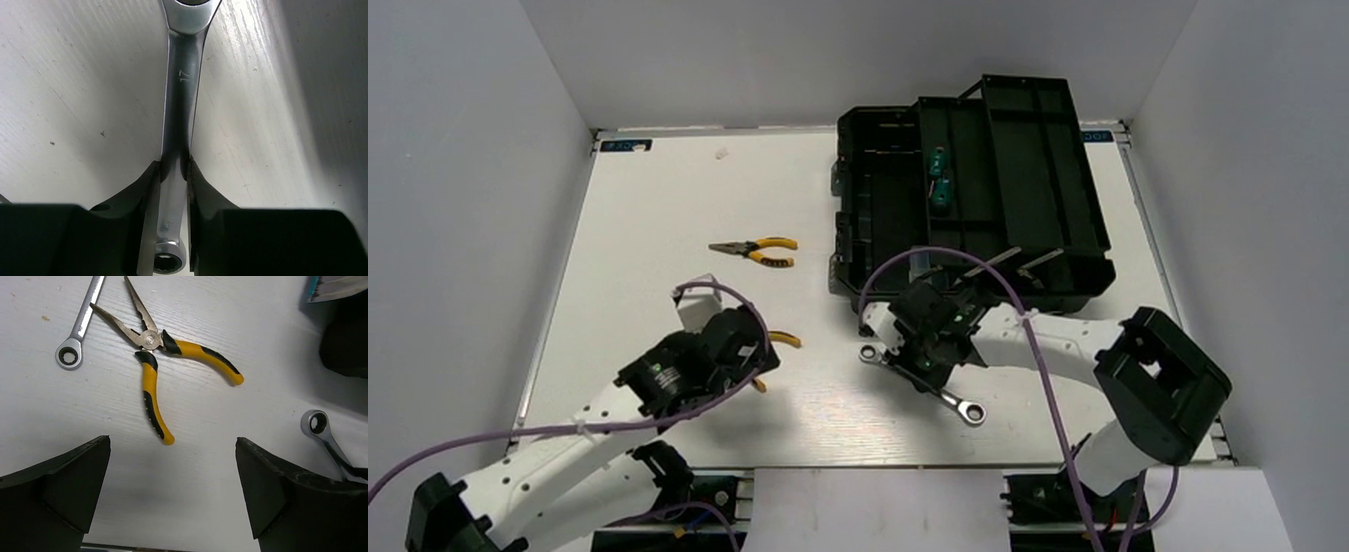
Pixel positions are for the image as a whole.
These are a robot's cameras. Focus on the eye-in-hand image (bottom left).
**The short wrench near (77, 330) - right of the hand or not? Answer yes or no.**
no

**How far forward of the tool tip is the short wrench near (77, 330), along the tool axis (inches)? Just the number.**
4.2

